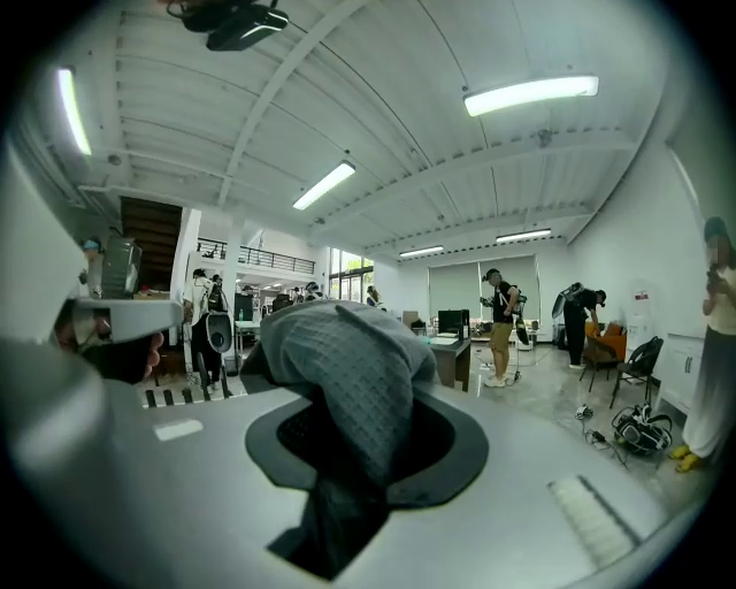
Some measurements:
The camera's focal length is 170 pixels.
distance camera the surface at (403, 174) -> 2.03 meters
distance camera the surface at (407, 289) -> 5.34 meters
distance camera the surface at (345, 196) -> 2.53 meters
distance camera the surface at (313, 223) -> 3.43 meters
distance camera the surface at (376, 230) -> 3.74 meters
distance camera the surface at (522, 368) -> 2.20 meters
